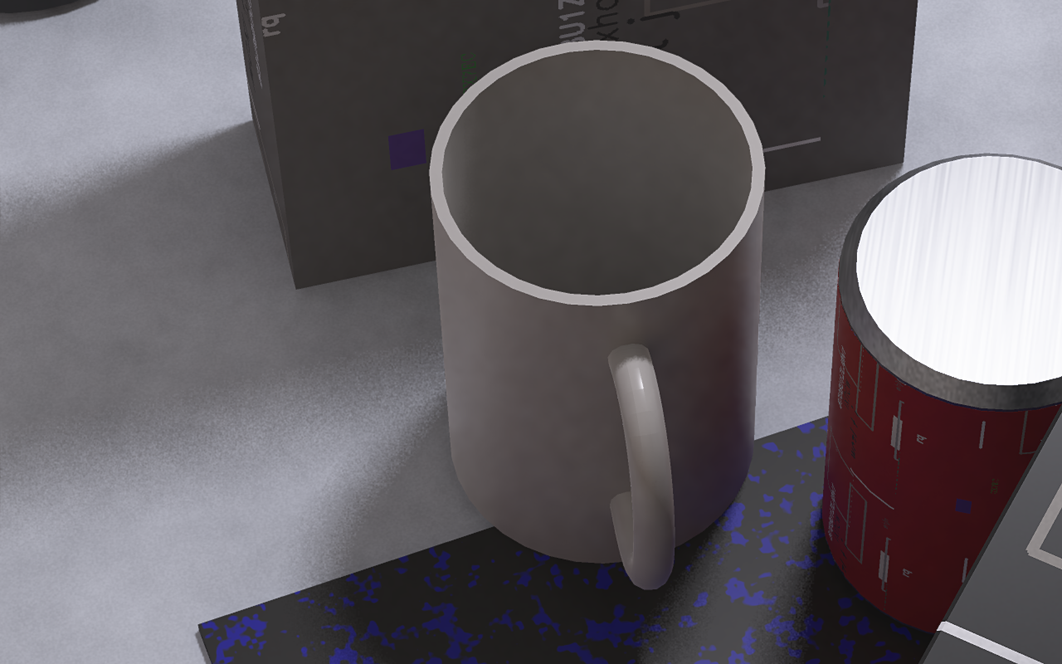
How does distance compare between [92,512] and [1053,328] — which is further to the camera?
[92,512]

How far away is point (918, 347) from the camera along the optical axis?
0.862m

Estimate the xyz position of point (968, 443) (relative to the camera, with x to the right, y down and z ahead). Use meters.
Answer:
(0.101, 0.026, 0.869)

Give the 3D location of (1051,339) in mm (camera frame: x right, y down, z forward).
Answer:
(119, 2, 862)

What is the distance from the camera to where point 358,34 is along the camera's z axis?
3.074ft

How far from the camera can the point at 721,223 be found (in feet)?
3.091

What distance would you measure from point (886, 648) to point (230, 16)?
0.275m

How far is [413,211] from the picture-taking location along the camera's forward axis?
39.37 inches

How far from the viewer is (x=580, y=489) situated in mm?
933

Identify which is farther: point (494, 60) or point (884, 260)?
point (494, 60)

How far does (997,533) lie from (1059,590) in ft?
0.046

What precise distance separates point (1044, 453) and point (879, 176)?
17.22 inches

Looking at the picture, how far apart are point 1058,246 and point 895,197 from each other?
4.0cm

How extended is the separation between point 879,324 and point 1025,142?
189 millimetres

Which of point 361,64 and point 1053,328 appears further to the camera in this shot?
point 361,64

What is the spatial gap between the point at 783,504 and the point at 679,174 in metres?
0.092

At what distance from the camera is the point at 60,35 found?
107.0 centimetres

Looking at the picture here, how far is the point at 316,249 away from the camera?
100.3cm

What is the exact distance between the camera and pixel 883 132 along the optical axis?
102.2cm

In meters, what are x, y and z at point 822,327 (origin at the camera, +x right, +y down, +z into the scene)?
(0.078, -0.001, 1.005)

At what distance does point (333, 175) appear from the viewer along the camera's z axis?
3.214 ft
